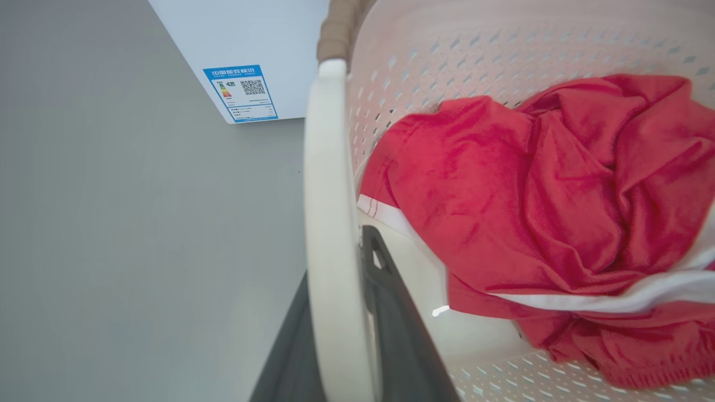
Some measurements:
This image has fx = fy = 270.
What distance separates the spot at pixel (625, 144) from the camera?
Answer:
17.8cm.
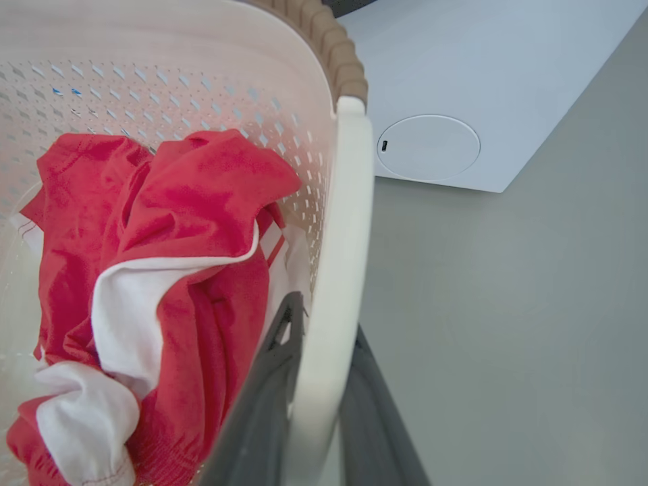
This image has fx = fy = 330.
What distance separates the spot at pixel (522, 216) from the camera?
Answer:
40.8cm.
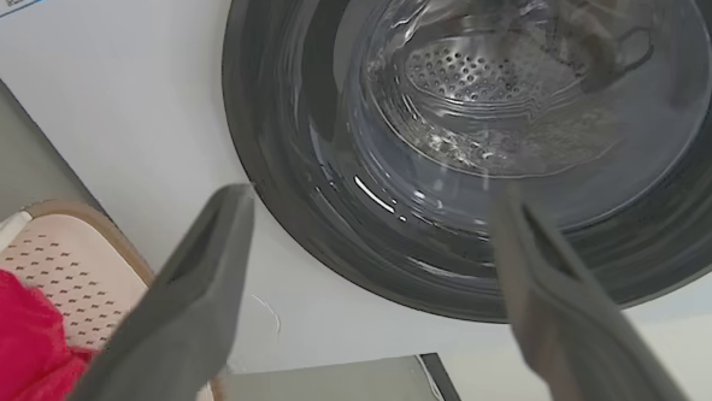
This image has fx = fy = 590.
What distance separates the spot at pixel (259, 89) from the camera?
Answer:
51.8cm.
